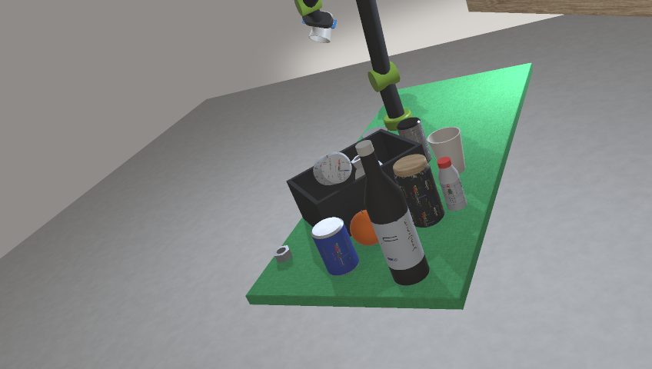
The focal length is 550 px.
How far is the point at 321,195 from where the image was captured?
57.99 inches

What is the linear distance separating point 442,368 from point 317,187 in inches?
41.13

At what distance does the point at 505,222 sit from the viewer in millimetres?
2730

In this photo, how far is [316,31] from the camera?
2.133 m

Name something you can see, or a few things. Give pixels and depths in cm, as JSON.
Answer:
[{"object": "nut", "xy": [282, 254], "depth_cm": 132.1}, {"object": "can", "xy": [335, 246], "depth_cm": 115.5}, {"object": "bottle", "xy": [391, 221], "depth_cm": 101.8}]

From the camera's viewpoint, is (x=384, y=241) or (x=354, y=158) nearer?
(x=384, y=241)

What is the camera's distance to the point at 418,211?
1.211m

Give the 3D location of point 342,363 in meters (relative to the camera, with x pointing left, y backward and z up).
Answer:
(-0.069, -2.308, -0.748)

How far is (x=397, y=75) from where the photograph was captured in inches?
66.91

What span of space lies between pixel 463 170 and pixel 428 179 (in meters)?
0.238

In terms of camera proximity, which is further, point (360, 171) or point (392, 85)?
point (392, 85)

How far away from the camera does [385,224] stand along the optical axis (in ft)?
3.356

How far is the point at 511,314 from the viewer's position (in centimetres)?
220.4

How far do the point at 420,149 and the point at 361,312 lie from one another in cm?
138.5

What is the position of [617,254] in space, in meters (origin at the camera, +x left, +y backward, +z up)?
(-1.201, -2.272, -0.290)

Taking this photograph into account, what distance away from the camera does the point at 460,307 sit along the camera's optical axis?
1015 mm

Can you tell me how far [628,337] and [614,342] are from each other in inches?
2.01

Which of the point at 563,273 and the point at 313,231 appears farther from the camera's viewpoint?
the point at 563,273
